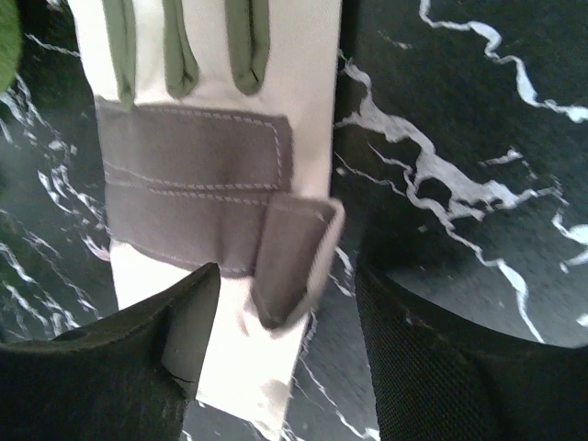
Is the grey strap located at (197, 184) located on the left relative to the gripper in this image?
Yes.
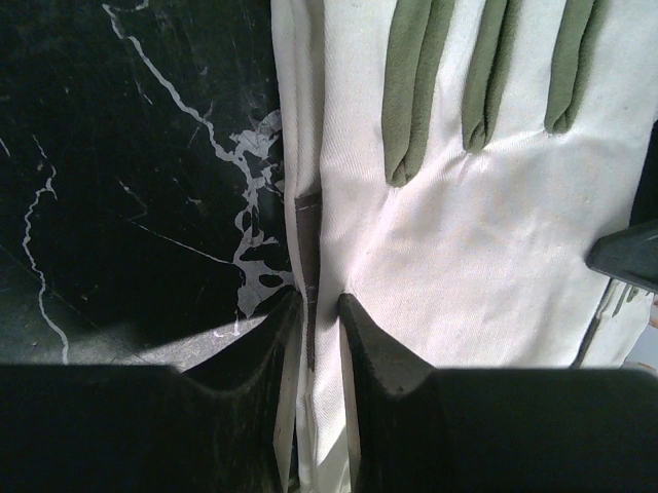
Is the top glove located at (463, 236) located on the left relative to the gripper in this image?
No.
